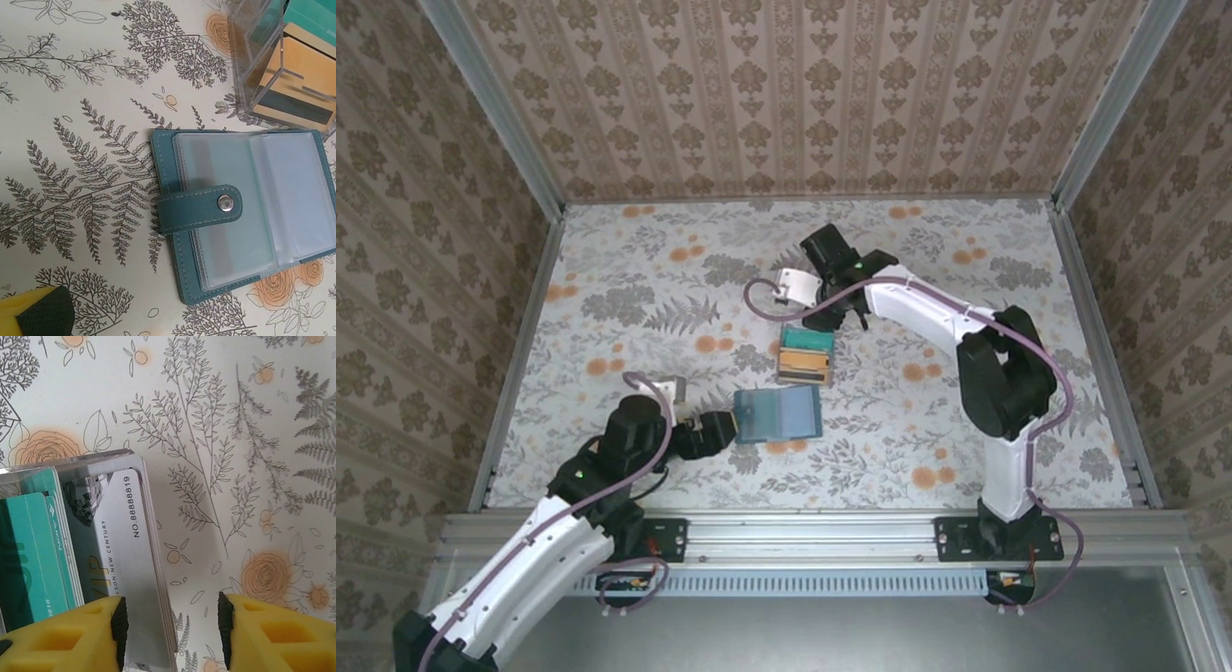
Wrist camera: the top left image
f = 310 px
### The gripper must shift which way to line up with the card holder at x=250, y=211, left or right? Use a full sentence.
To grasp the card holder at x=250, y=211, the jaws have to slide right.

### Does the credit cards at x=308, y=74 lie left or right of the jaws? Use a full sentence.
The credit cards at x=308, y=74 lies to the gripper's right.

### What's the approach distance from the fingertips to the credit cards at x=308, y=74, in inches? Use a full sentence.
Projected onto the approach axis, the distance from the fingertips to the credit cards at x=308, y=74 comes to 7.1 inches.

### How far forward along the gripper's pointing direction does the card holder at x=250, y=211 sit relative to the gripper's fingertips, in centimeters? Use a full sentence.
The remaining forward travel before the fingers are even with the card holder at x=250, y=211 is 10.6 centimeters.

